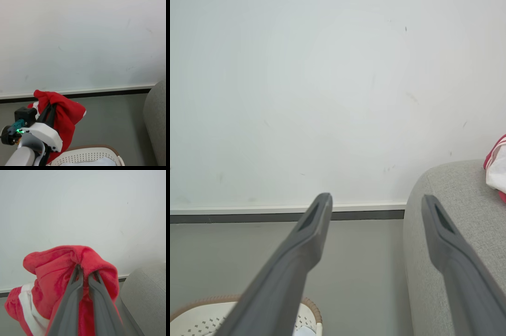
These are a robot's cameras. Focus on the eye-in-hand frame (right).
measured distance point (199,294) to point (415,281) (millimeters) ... 613
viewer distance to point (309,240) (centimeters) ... 8.4
